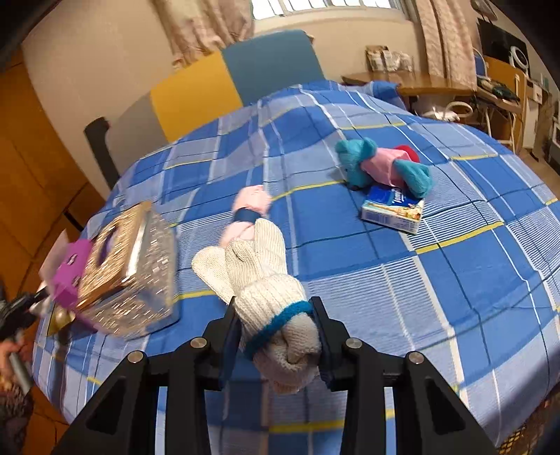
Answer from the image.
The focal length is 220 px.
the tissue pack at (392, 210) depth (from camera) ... 22.2cm
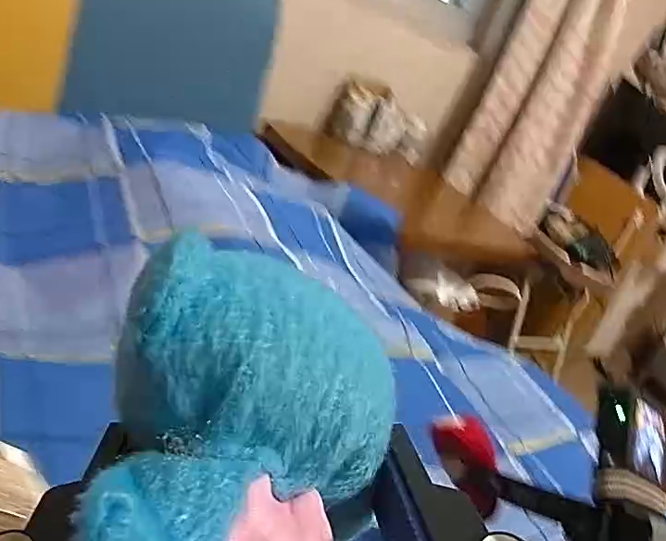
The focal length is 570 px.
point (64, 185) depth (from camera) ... 65.4cm
